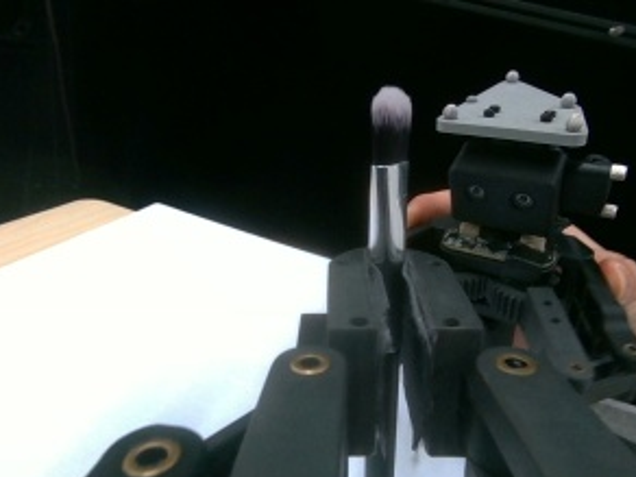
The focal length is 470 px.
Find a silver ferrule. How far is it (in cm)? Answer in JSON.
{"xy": [388, 175], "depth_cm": 9.6}
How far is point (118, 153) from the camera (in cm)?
141.2
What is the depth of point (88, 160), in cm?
140.2
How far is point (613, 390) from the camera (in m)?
0.16
